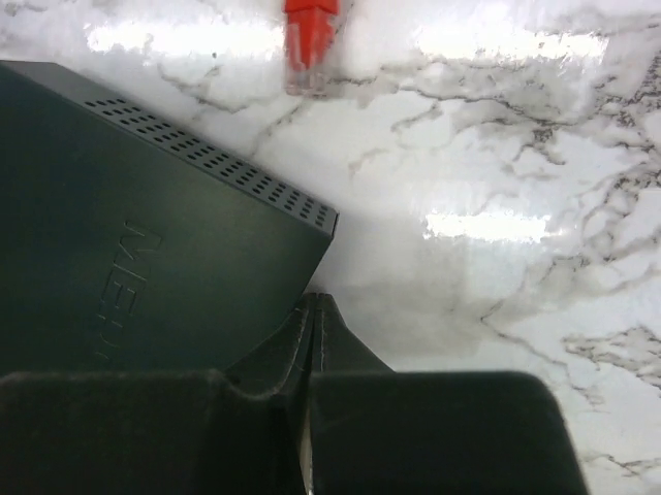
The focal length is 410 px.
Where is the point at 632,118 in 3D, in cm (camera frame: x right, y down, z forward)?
(8.9, -3.9, 11.9)

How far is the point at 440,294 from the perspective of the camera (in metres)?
0.147

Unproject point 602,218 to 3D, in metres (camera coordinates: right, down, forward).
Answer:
(0.088, -0.010, 0.131)

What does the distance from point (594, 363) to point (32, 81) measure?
0.660ft

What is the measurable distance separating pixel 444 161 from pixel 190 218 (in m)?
0.080

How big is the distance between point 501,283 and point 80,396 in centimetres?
13.6

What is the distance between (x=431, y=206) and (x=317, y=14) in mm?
67

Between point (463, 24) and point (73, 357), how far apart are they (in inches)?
6.36

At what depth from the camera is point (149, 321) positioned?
0.129 metres

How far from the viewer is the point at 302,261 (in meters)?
0.122

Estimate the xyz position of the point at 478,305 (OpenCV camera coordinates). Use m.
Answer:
(0.053, 0.020, 0.147)

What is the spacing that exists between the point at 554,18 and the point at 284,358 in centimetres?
11.7

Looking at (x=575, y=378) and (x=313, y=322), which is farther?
(x=575, y=378)

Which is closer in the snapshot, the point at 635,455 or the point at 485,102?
the point at 485,102

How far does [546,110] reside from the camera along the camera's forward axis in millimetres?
121

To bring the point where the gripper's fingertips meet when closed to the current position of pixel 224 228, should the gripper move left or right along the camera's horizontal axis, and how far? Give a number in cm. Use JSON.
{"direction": "left", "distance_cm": 2.6}

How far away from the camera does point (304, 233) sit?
0.389 feet

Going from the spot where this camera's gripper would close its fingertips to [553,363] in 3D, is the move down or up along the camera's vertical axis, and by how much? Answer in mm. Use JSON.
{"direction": "down", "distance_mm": 23}

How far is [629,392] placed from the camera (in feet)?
0.502

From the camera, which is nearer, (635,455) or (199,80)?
(199,80)

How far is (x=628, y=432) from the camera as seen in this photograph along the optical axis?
0.523ft

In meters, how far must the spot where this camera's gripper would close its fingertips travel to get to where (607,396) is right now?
0.118

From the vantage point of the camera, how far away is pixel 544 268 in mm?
139

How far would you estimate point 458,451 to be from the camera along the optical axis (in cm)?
3.0

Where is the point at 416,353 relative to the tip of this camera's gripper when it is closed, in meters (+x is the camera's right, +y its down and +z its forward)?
(0.038, 0.020, 0.008)
